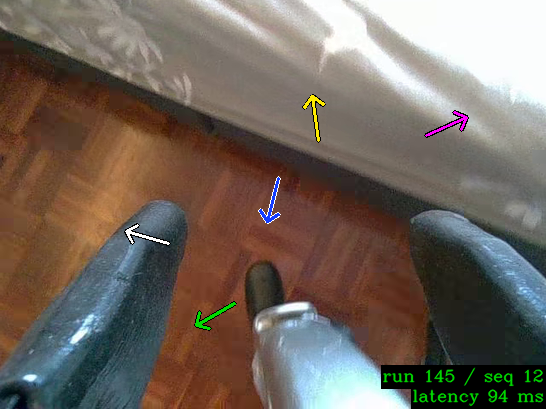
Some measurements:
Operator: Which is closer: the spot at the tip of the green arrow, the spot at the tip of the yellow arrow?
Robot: the spot at the tip of the yellow arrow
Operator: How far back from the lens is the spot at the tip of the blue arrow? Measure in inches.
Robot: approximately 27.0 in
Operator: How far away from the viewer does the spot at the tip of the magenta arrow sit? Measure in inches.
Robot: approximately 11.5 in
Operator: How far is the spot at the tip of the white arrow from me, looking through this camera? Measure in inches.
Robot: approximately 3.0 in
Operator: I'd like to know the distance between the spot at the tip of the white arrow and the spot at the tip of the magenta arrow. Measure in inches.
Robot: approximately 11.9 in
